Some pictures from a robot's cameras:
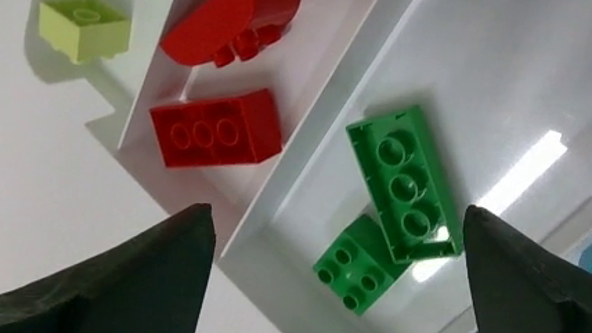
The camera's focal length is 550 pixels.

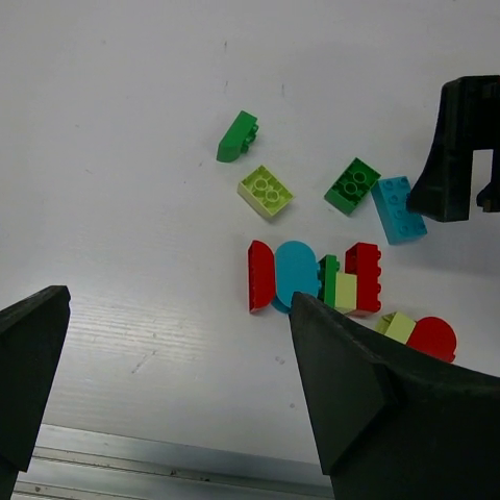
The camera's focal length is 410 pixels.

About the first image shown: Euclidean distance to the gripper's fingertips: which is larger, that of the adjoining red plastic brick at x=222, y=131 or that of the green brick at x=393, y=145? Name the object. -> The adjoining red plastic brick.
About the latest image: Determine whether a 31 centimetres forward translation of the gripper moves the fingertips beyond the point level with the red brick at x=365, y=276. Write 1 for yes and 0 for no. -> 1
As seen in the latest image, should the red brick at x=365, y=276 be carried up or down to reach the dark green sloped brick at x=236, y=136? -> Up.
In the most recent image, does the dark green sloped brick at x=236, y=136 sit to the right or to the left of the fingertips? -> Right.
